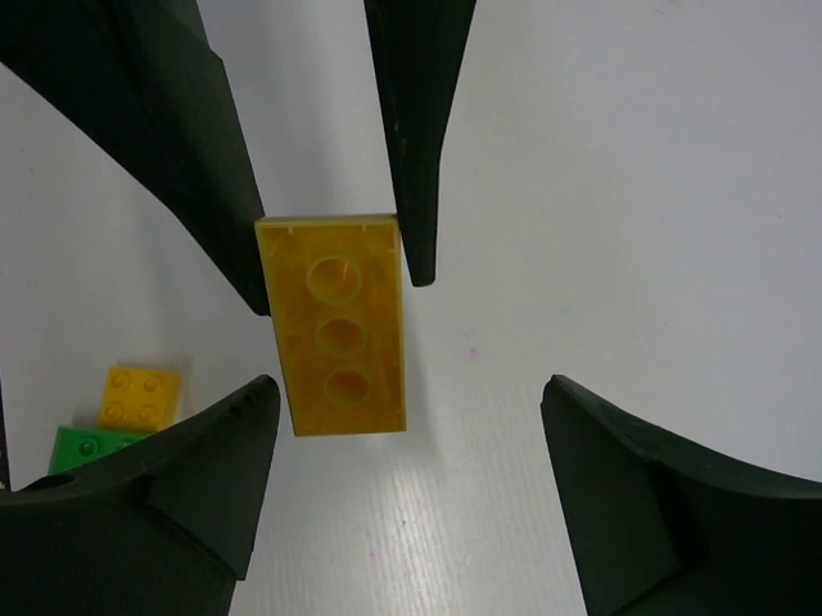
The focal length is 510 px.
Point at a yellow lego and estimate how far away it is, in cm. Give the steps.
Pixel: (332, 268)
Endpoints: (275, 327), (401, 322)
Size in the image = √((401 - 275)² + (327 - 322)²) = 126 px
Real size ≈ 2.9 cm
Depth = focal length · real size / size in the image = 510 · 2.9 / 126 = 11.7 cm
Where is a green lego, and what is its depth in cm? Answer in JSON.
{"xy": [78, 448], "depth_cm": 24.1}
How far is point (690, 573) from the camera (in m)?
0.071
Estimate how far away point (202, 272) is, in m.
0.286
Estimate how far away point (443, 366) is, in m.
0.302
